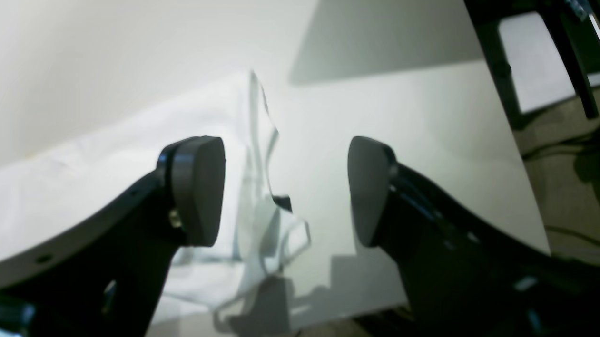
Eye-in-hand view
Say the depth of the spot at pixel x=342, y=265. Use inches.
7.8
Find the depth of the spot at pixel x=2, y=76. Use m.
0.209
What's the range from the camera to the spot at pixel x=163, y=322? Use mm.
188
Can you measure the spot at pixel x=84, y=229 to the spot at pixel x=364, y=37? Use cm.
23.3
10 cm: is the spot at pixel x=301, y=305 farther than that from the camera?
yes
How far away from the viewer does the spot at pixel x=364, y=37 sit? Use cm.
22.4
